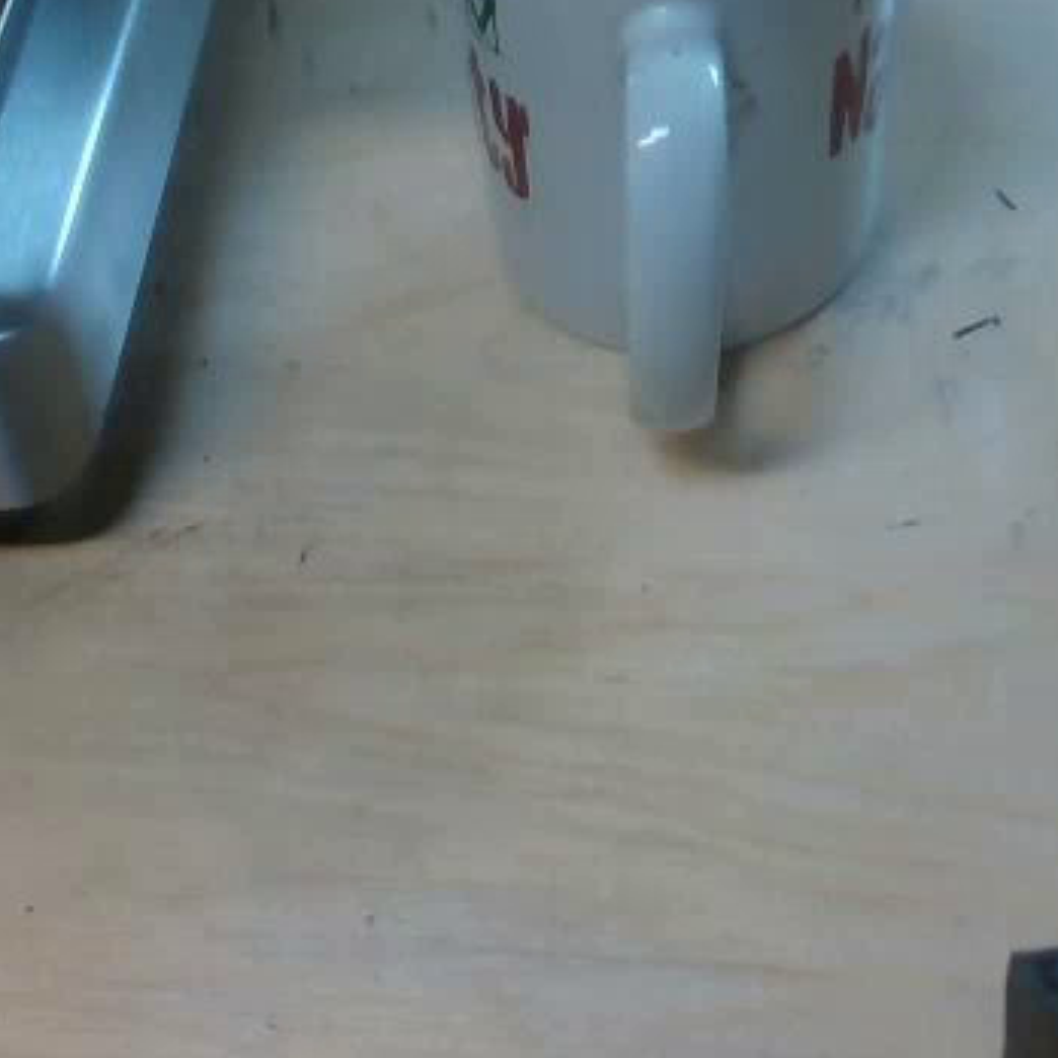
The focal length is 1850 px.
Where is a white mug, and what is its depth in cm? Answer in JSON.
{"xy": [682, 141], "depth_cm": 30.2}
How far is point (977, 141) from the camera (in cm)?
40.1
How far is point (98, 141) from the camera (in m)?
0.363
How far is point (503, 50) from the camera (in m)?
0.335
